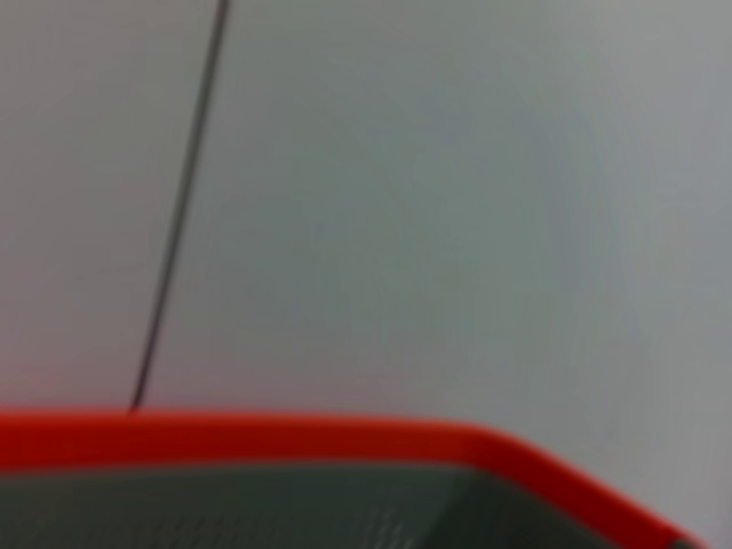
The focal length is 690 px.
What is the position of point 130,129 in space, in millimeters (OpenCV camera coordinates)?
(-92, -61, 284)

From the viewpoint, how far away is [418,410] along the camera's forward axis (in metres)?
0.426

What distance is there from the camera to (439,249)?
399 millimetres

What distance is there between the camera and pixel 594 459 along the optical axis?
1.830ft

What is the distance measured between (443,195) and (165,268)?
0.160 metres

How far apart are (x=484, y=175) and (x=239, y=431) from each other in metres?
0.198

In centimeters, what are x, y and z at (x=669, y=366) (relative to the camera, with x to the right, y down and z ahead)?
(25.7, 7.2, 58.3)

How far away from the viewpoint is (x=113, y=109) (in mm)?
278

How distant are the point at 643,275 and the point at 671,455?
0.208 m

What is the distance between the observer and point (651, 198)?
0.498 m

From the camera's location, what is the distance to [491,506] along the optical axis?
0.406 metres

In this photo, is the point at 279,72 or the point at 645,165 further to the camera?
the point at 645,165

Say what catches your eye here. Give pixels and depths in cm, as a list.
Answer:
- orange-red handle (287, 435): 34.3 cm

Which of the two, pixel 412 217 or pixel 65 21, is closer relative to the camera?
pixel 65 21

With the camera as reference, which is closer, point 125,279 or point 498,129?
point 125,279

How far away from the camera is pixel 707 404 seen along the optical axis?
0.642 metres

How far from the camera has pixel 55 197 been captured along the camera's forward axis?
275 millimetres

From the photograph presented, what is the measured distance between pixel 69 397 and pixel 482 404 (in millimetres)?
261
